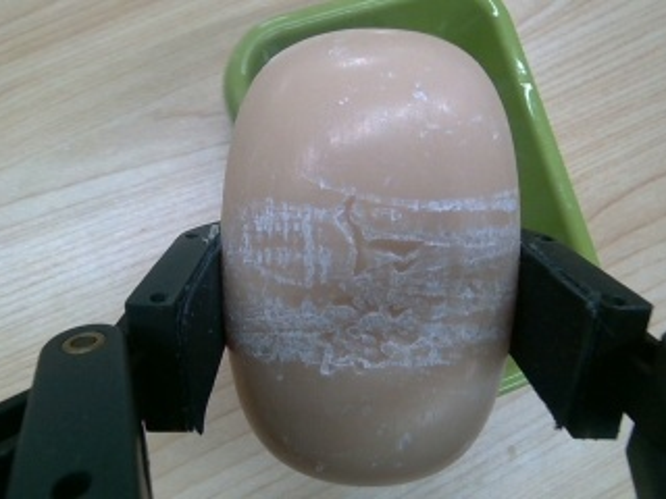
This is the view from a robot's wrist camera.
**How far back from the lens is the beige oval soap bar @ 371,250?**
2.7 inches

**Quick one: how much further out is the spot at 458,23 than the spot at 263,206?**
3.1 inches

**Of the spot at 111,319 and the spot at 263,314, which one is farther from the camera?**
the spot at 111,319

